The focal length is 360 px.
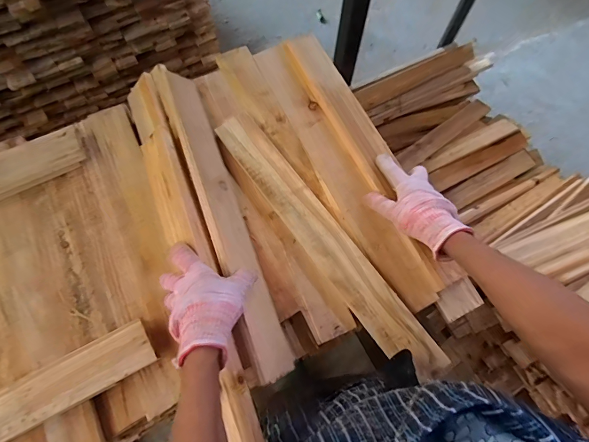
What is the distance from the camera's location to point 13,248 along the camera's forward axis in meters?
0.550

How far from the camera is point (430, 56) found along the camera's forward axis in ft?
3.754

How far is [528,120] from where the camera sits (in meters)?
1.590

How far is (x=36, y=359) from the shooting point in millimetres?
494

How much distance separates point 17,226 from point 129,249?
179 millimetres

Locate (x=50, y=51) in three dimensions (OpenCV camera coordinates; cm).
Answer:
(-69.2, -47.9, 102.8)

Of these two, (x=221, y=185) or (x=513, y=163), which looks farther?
(x=513, y=163)

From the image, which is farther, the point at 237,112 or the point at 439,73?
the point at 439,73

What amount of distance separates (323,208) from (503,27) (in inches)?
68.75

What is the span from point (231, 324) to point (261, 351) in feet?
0.245

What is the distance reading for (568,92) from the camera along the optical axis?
1563 millimetres

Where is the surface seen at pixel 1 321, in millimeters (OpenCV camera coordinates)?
(-414, 142, 513)

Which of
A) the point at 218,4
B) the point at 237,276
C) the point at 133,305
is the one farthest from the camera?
the point at 218,4

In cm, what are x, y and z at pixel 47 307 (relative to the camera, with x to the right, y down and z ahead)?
(-35.2, 12.4, 51.8)

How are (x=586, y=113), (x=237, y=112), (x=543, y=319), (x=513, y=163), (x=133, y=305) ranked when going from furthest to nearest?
(x=586, y=113), (x=513, y=163), (x=237, y=112), (x=133, y=305), (x=543, y=319)

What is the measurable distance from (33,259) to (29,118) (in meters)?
0.832

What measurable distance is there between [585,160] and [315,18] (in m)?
1.355

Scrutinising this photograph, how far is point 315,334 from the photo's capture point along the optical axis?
51.5cm

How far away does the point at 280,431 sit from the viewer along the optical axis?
501 millimetres

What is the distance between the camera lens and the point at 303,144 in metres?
0.606

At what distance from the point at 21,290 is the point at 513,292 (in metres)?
0.654

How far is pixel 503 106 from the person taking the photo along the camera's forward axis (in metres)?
1.619
